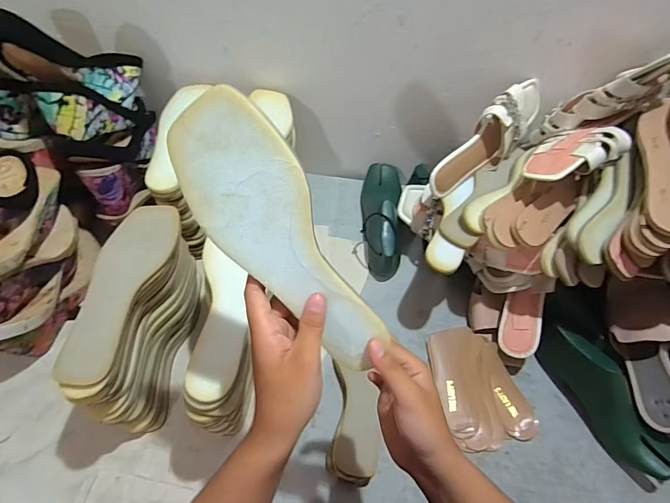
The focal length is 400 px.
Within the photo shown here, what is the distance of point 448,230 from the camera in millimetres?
600

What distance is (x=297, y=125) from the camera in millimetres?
758

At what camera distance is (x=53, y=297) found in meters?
0.588

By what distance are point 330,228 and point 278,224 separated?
484mm

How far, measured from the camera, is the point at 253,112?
278 mm

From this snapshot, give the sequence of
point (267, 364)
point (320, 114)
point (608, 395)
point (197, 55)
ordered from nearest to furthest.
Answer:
point (267, 364), point (608, 395), point (197, 55), point (320, 114)

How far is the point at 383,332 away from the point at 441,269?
255mm

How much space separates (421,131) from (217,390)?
563 mm

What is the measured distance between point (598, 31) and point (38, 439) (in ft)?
3.175

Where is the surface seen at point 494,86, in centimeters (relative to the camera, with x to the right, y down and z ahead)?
(25.8, -26.6, 65.2)

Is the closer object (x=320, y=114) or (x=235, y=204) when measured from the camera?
(x=235, y=204)

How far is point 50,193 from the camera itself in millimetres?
576

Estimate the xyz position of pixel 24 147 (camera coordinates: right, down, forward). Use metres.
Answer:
(-0.451, -0.151, 0.585)

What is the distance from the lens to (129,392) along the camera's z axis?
49.8 cm

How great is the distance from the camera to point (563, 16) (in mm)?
565

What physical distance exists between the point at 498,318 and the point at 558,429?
0.588ft

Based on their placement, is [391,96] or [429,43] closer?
[429,43]

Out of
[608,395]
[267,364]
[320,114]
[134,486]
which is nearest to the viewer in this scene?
[267,364]

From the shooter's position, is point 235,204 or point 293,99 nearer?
point 235,204

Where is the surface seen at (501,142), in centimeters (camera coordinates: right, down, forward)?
(26.6, -17.4, 64.3)

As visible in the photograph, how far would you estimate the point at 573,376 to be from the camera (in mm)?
631

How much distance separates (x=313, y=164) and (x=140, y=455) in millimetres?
584

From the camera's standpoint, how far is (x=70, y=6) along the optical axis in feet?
2.065
